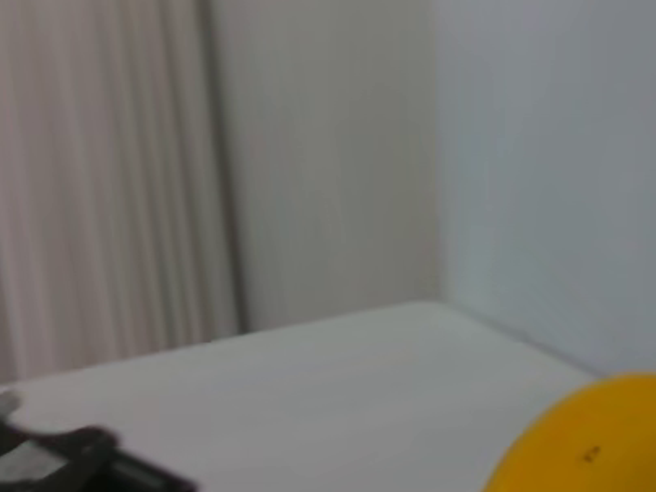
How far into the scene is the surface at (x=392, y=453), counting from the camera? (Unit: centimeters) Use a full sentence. The surface at (x=392, y=453) sits 57.8 centimeters from the camera.
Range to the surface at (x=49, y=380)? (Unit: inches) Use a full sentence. Seen from the camera, the surface at (x=49, y=380) lies at a depth of 28.8 inches.
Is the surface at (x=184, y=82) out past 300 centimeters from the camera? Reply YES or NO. NO.
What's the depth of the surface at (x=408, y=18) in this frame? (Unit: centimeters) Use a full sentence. The distance from the camera to the surface at (x=408, y=18) is 112.6 centimeters.
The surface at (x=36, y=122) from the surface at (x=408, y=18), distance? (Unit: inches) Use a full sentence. distance from the surface at (x=36, y=122) to the surface at (x=408, y=18) is roughly 33.8 inches
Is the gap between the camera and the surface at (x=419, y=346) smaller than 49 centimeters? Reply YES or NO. NO.
